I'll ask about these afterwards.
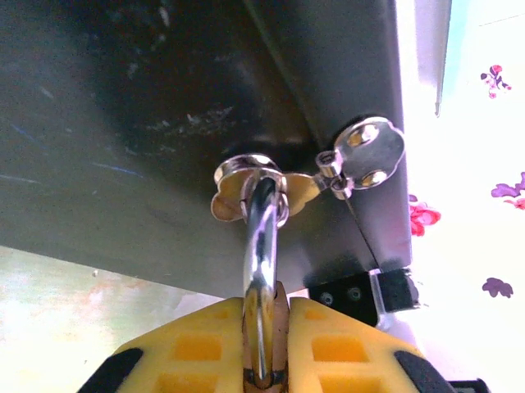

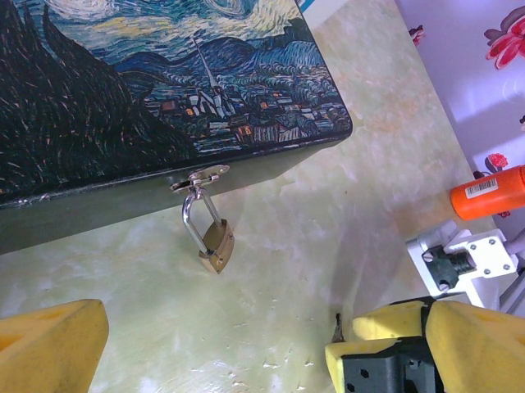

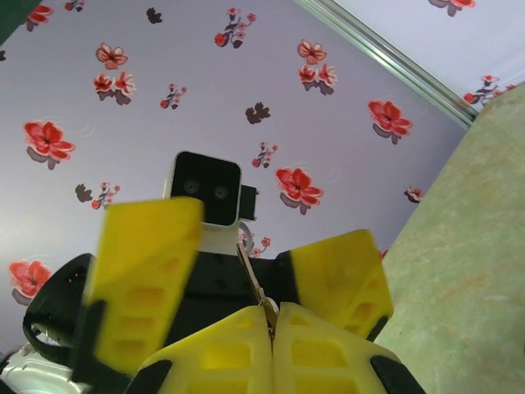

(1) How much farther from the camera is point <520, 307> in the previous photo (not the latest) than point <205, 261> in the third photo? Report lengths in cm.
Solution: 31.2 cm
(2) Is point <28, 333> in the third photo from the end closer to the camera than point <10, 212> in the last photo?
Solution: yes
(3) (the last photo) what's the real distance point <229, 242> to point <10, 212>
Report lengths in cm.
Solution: 69.2 cm
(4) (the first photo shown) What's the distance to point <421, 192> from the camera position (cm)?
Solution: 62.6 cm
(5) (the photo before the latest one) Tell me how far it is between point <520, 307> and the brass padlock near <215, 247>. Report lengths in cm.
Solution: 51.9 cm
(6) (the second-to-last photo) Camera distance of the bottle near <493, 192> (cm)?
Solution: 42.3 cm
